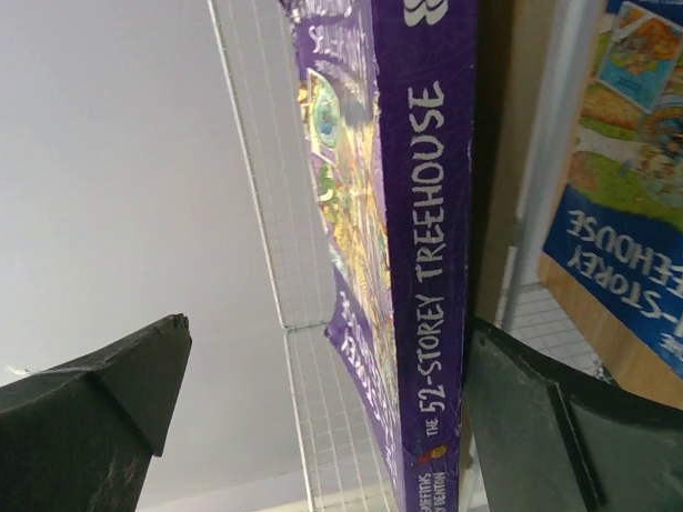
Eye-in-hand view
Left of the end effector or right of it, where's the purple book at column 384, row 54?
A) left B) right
B
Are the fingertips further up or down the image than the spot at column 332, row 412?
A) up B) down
A
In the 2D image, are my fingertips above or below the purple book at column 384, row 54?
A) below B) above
A
